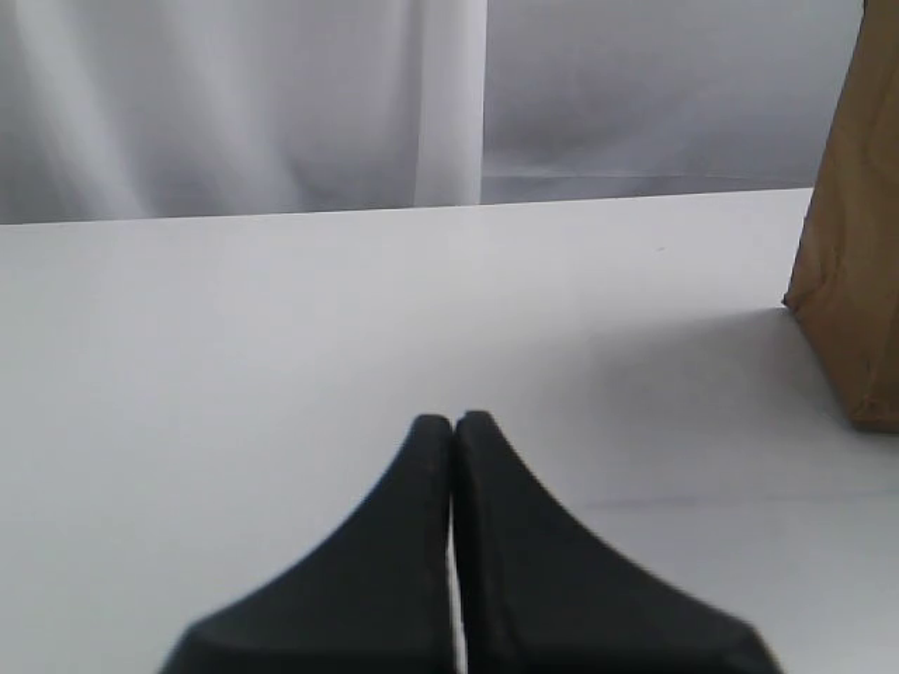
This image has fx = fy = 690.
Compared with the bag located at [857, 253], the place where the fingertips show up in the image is lower.
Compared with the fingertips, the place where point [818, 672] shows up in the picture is lower.
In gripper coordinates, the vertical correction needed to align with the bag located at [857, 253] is 0.036 m down.
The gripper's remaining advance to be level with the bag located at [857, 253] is 0.270 m.
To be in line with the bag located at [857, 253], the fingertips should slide 0.224 m right.
